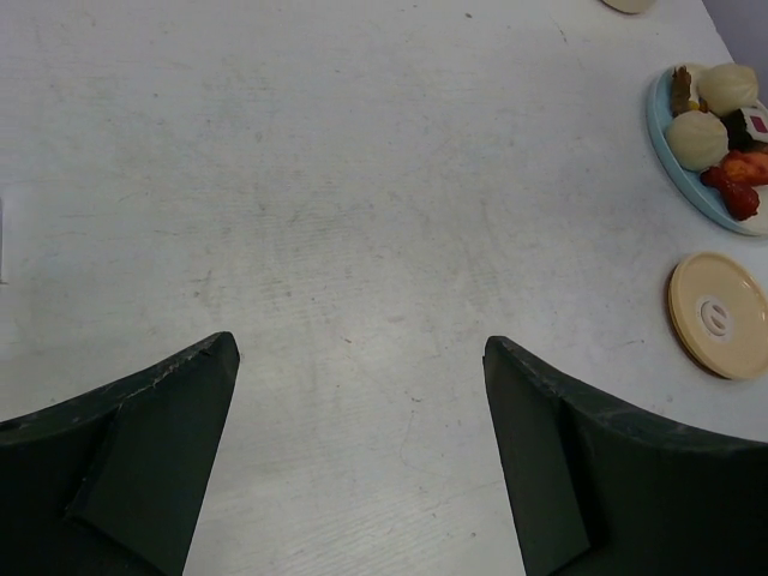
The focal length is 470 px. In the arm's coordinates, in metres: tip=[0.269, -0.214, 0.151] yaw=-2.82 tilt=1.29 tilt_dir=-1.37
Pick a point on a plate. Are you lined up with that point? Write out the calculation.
Plate: at (718, 305)
Spot straight below the gripper: (278, 405)
Error right in the image: about 0.369 m
Error up in the image: about 0.103 m
Image right, in the arm's axes = (cos(yaw), sin(yaw)) = (cos(-2.82), sin(-2.82)) = (-0.949, -0.316)
Image up, in the arm's axes = (-sin(yaw), cos(yaw)) = (0.316, -0.949)
Move = error right * image right + error up * image up = 0.369 * (-0.949, -0.316) + 0.103 * (0.316, -0.949) = (-0.318, -0.214) m
Target = tip + move = (0.269, -0.214) + (-0.318, -0.214) = (-0.049, -0.428) m
Length of the move = sqrt((-0.318)^2 + (-0.214)^2) = 0.383 m
Lined up (within 0.02 m)? 0.383 >= 0.02, so no
